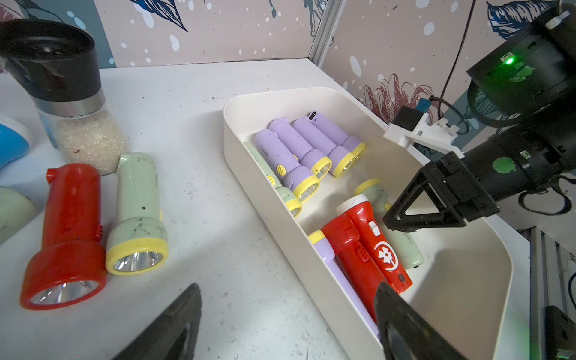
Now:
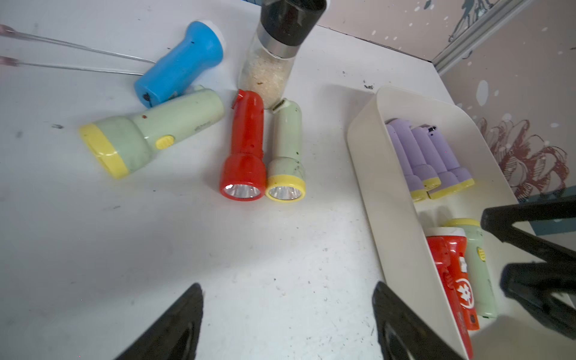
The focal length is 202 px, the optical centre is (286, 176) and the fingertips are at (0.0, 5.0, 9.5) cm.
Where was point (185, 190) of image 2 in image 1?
out of view
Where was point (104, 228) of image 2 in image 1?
out of view
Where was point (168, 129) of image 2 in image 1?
out of view
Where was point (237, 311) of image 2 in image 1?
out of view
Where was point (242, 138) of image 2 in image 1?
[58, 224]
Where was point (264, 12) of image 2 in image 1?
[20, 81]
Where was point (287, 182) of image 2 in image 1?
[127, 250]
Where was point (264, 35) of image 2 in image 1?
[41, 103]
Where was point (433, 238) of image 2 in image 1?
[337, 218]
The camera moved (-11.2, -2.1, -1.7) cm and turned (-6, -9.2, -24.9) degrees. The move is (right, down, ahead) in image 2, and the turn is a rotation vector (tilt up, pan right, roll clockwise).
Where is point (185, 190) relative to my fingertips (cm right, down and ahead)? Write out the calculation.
Match in image 1: out of view, so can't triangulate
Depth ≈ 20.3 cm
Right of the camera = (x − centre x) × depth ÷ focal length = (185 − 286) × 20.3 ÷ 202 = -10.2 cm
Down from the camera = (y − centre y) × depth ÷ focal length = (190 − 176) × 20.3 ÷ 202 = 1.4 cm
Offset = (right, down, depth) − fingertips = (-10.2, 1.4, 20.3) − (0.0, 5.0, 9.5) = (-10.2, -3.6, 10.8) cm
Would closing now pinch that exact spot? no
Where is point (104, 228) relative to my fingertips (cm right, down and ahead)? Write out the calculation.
Match in image 1: out of view, so can't triangulate
Depth ≈ 16.7 cm
Right of the camera ≈ -15.1 cm
Down from the camera ≈ 4.1 cm
Offset = (right, down, depth) − fingertips = (-15.1, 4.1, 16.7) − (0.0, 5.0, 9.5) = (-15.1, -0.9, 7.2) cm
Would closing now pinch that exact spot? no
